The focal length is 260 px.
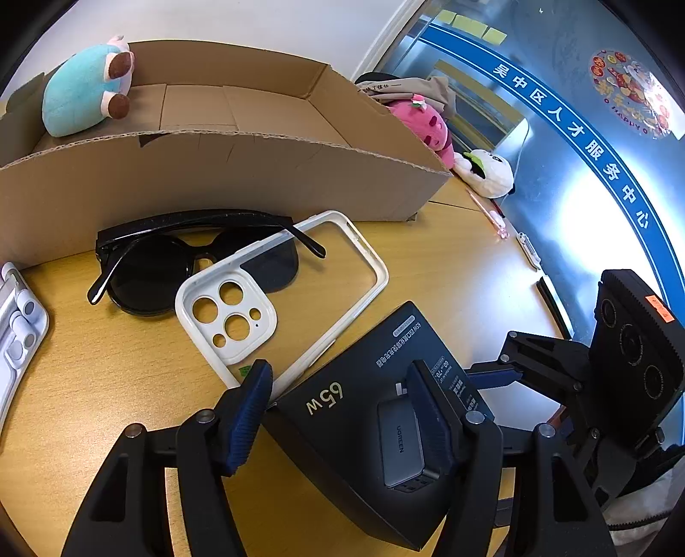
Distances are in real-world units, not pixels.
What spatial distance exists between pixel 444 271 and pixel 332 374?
21.2cm

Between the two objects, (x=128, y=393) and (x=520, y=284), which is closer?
(x=128, y=393)

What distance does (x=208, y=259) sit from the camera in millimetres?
153

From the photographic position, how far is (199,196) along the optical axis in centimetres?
12.5

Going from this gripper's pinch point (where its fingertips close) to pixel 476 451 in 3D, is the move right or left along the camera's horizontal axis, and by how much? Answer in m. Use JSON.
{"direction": "right", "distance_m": 0.038}

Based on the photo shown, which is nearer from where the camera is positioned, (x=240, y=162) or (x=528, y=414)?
(x=240, y=162)

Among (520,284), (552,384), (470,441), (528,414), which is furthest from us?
(520,284)

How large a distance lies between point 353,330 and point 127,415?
0.490ft

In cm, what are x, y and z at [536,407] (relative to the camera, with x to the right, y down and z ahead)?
(25.5, 14.5, 24.6)

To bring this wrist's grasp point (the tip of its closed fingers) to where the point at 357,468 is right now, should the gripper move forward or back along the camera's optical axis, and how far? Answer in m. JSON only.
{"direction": "back", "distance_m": 0.034}

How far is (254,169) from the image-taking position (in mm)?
126

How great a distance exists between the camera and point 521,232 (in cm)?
64.2

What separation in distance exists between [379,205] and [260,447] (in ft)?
0.70

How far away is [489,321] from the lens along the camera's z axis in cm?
27.8

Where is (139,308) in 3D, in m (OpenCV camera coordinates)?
(-0.106, 0.007, 0.110)

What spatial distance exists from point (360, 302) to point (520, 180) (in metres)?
0.77

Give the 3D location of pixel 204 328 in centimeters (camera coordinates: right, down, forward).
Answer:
(-7.3, 1.8, 12.9)

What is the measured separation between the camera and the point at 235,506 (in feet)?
0.29

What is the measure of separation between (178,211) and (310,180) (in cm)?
8.5

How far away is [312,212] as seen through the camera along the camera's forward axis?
0.648 feet

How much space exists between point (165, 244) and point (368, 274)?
0.507 feet

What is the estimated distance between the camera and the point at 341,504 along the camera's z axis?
0.340ft

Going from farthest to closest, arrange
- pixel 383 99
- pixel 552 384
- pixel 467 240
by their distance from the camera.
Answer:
pixel 383 99, pixel 467 240, pixel 552 384

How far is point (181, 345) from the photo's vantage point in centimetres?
12.0

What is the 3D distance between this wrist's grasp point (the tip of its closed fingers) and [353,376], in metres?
0.01

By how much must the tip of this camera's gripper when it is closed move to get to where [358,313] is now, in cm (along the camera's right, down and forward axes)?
(1.4, -2.2, 5.5)
